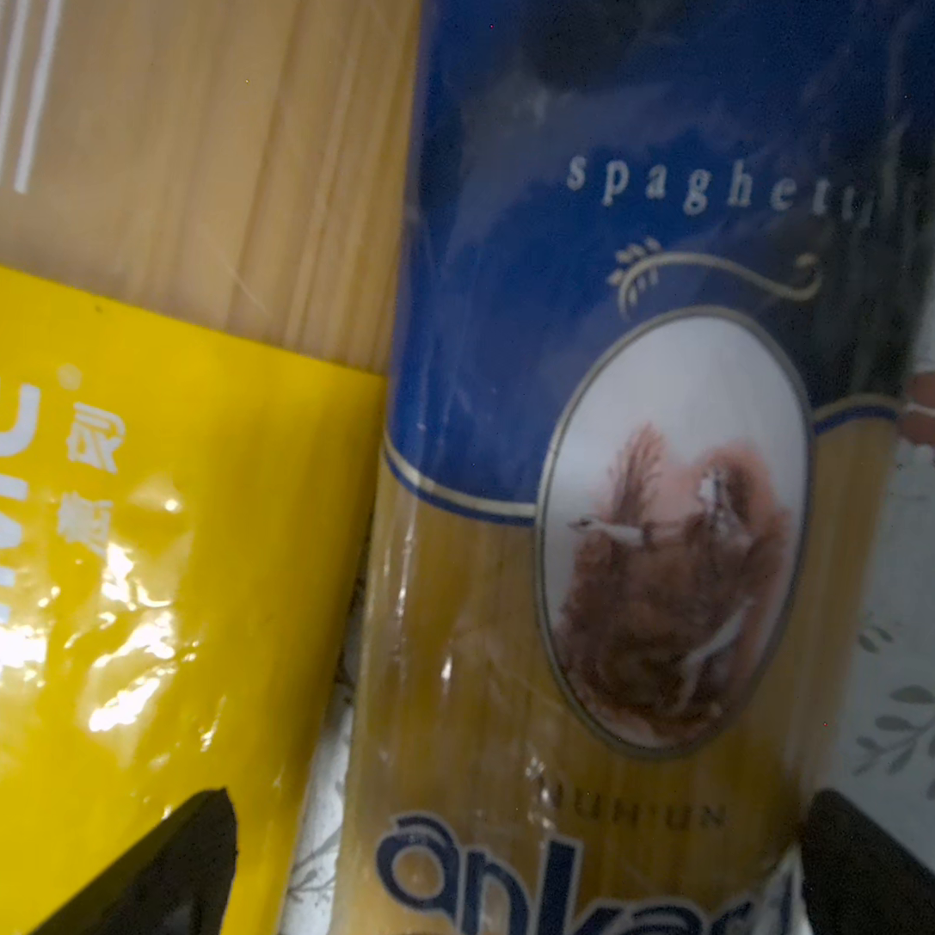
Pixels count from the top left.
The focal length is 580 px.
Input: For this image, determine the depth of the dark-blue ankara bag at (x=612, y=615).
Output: 3.1 inches.
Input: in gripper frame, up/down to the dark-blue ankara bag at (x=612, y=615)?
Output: Up 1.5 inches.
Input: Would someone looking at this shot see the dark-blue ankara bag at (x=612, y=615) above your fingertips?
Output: Yes.
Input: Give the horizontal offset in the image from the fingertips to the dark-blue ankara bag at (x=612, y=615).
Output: Right 0.6 inches.
